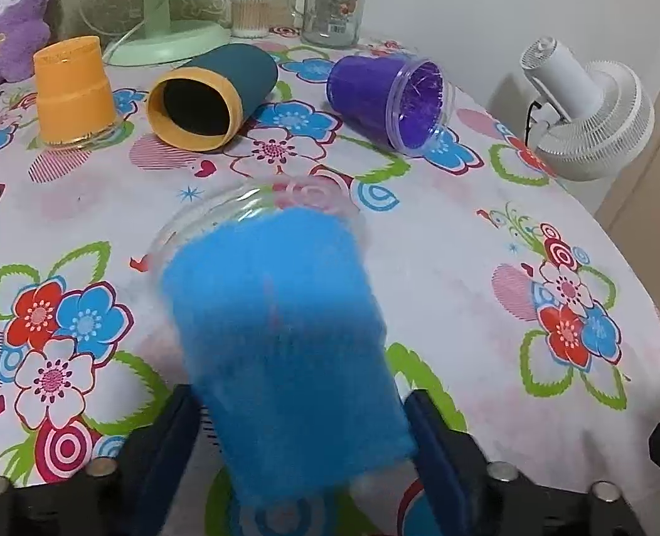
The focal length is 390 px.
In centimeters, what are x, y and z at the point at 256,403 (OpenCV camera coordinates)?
(-1.7, 3.2, 8.6)

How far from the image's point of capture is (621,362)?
174mm

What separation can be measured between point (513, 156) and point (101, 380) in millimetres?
352

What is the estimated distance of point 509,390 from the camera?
6.09 inches

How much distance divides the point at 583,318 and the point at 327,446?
7.27 inches

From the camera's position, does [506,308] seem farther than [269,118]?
No

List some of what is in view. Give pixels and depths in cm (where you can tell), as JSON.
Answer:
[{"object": "blue cup", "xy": [287, 348], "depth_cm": 8.9}, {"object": "upside-down orange cup", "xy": [71, 91], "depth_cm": 20.9}, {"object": "teal cup", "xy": [212, 101]}, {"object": "purple cup", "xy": [388, 101], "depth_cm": 23.6}]

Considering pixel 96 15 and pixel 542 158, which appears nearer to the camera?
pixel 96 15

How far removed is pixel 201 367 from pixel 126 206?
0.15 metres

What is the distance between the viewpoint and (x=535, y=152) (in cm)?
67.0

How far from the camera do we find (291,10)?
1.727ft

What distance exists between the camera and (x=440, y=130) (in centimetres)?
31.9

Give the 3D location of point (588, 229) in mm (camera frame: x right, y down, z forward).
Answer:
(209, -34, 260)

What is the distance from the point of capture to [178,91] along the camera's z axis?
246mm

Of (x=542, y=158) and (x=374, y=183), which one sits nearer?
(x=374, y=183)

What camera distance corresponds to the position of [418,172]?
0.860 feet

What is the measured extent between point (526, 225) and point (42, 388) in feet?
0.96

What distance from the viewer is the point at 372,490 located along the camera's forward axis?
12.0 cm
